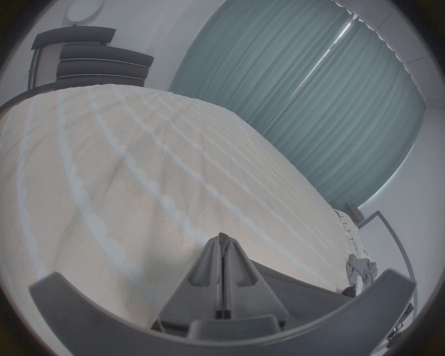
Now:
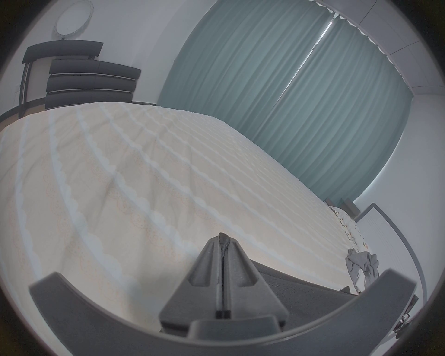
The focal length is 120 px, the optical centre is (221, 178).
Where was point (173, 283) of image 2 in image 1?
[180, 272]
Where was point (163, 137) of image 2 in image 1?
[176, 122]
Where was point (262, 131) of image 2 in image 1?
[274, 127]
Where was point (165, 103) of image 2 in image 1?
[177, 90]
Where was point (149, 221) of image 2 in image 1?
[159, 205]
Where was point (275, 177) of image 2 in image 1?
[284, 174]
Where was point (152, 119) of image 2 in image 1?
[165, 104]
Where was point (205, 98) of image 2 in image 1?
[217, 89]
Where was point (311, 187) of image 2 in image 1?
[317, 188]
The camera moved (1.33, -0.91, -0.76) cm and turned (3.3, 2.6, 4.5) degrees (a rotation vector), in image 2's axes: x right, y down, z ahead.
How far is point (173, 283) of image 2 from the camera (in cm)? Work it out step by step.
In image 1: (180, 272)
Lens distortion: too large to triangulate
Estimated depth ≈ 9.6 cm
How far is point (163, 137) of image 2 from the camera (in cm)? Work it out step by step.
In image 1: (176, 122)
Lens distortion: too large to triangulate
Estimated depth ≈ 30.2 cm
